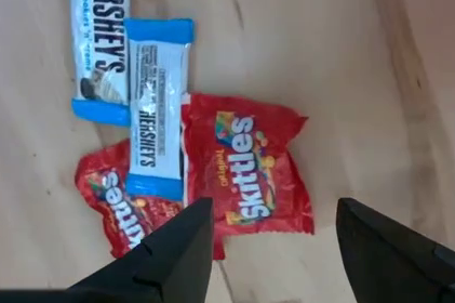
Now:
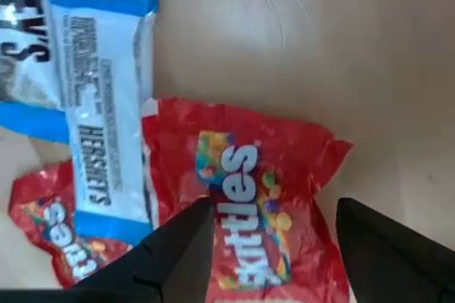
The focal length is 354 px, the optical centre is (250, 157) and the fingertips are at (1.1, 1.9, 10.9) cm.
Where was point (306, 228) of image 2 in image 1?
[284, 167]
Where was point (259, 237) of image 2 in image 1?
[255, 175]
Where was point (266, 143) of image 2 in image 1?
[257, 116]
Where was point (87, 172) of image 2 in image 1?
[141, 143]
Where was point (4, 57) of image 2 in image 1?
[97, 70]
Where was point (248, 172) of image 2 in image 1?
[247, 132]
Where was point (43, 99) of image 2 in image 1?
[116, 96]
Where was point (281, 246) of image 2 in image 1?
[269, 180]
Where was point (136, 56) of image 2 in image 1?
[181, 67]
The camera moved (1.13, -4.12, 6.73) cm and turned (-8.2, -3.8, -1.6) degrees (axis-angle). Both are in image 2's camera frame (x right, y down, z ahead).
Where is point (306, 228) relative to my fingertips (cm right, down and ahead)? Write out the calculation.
In image 1: (284, 167)
Lens distortion: small
Corrected for the turn = (284, 167) rotated by (8.2, 3.8, 1.6) degrees = (309, 117)
Disparity in y = 117 - 228 = -111 px
Pixels from centre = 117 - 157 = -40 px
Depth = (focal length * move down - pixels from centre * move ahead) / disparity = (354 * (-4.12) - (-40) * 6.73) / (-111) = (-1458.48 - (-269.2)) / (-111) = -1189.28 / (-111) = 10.7 cm
Right of the camera = (x - centre x) * depth / focal length = (306 - 250) * 10.7 / 354 = 1.7 cm
Down from the camera = (y - centre y) * depth / focal length = (228 - 157) * 10.7 / 354 = 2.1 cm
From the fingertips = (right, down, depth) - fingertips = (1.7, 2.1, 10.7) - (1.1, 1.9, 10.9) = (0.6, 0.2, -0.2) cm
If I closed now, would that point be between the fingertips? yes
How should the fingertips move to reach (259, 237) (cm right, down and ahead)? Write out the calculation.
In image 1: (255, 175)
Lens distortion: small
Corrected for the turn = (255, 175) rotated by (8.2, 3.8, 1.6) degrees = (279, 125)
Disparity in y = 125 - 237 = -112 px
Pixels from centre = 125 - 157 = -32 px
Depth = (focal length * move down - pixels from centre * move ahead) / disparity = (354 * (-4.12) - (-32) * 6.73) / (-112) = (-1458.48 - (-215.36)) / (-112) = -1243.12 / (-112) = 11.1 cm
Right of the camera = (x - centre x) * depth / focal length = (259 - 250) * 11.1 / 354 = 0.3 cm
Down from the camera = (y - centre y) * depth / focal length = (237 - 157) * 11.1 / 354 = 2.5 cm
From the fingertips = (right, down, depth) - fingertips = (0.3, 2.5, 11.1) - (1.1, 1.9, 10.9) = (-0.8, 0.6, 0.2) cm
If I closed now, would that point be between the fingertips? yes
